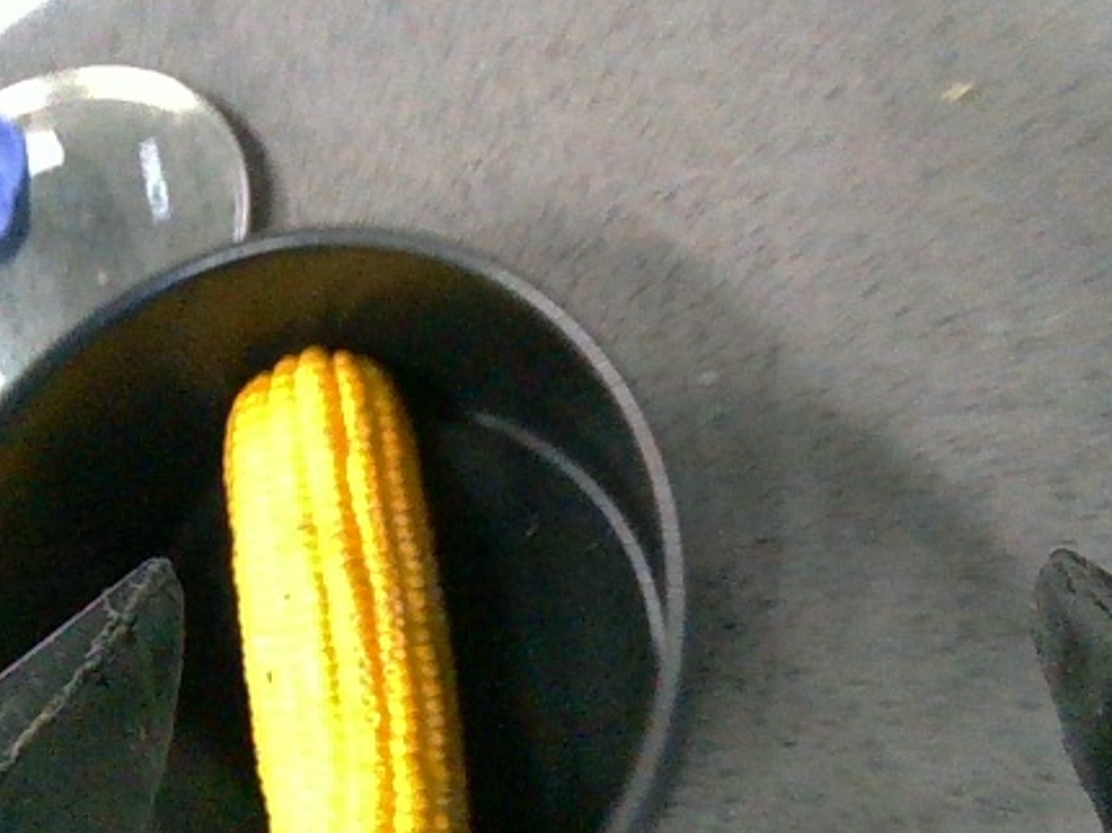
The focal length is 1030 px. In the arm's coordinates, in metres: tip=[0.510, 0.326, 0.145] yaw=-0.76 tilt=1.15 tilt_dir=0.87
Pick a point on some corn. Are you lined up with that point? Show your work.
Corn: at (352, 655)
Going straight down, the gripper lands at: (630, 798)
Error right in the picture ≈ -0.063 m
Error up in the picture ≈ 0.040 m
Picture right, in the arm's axes = (cos(yaw), sin(yaw)) = (cos(-0.76), sin(-0.76)) = (0.725, -0.689)
Picture up, in the arm's axes = (-sin(yaw), cos(yaw)) = (0.689, 0.725)
Move = error right · picture right + error up · picture up = -0.063 · (0.725, -0.689) + 0.040 · (0.689, 0.725) = (-0.018, 0.072) m
Target = tip + move = (0.510, 0.326) + (-0.018, 0.072) = (0.492, 0.398) m
Distance to move = √((-0.018)² + 0.072²) = 0.074 m
Lined up (within 0.02 m)? 0.074 ≥ 0.02, so no
